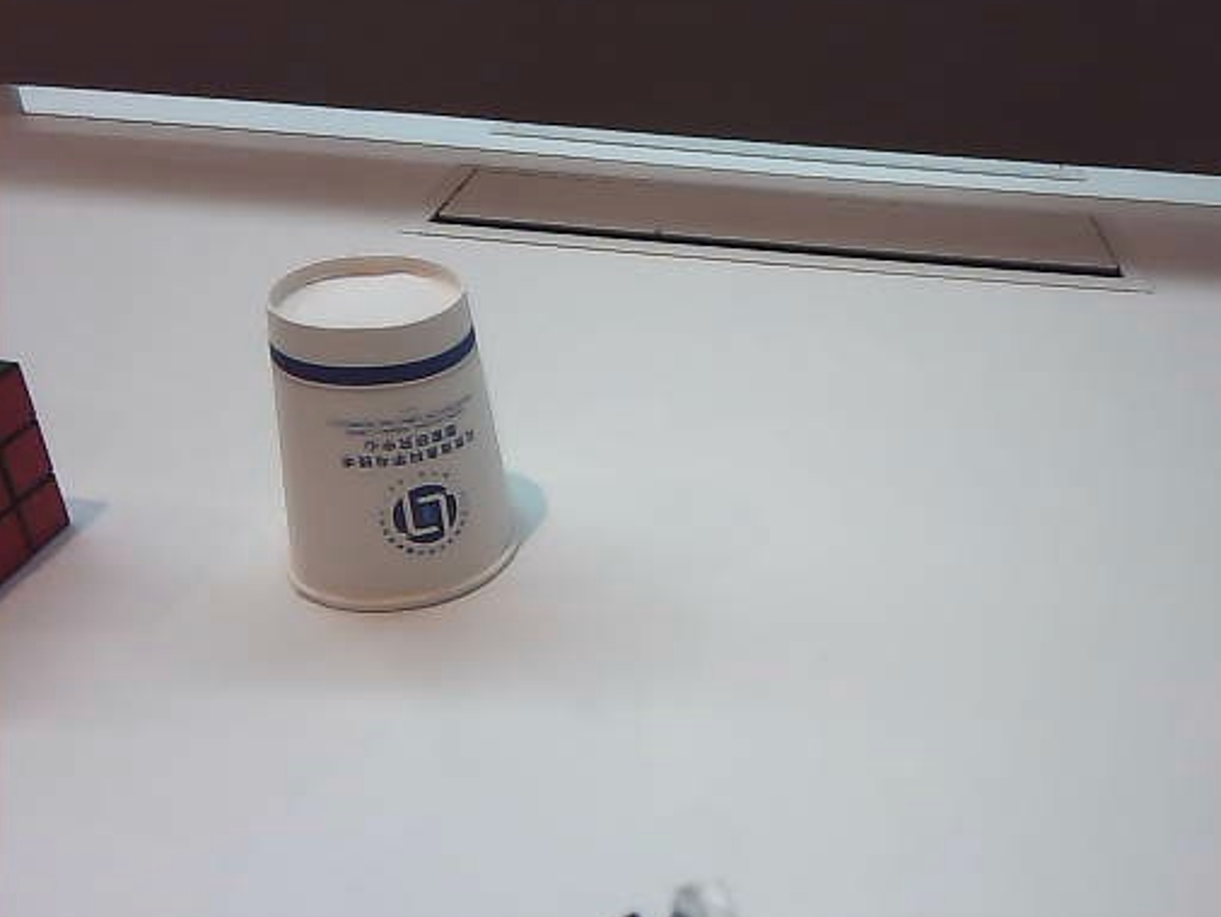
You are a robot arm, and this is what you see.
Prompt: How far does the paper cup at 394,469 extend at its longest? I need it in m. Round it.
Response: 0.10 m

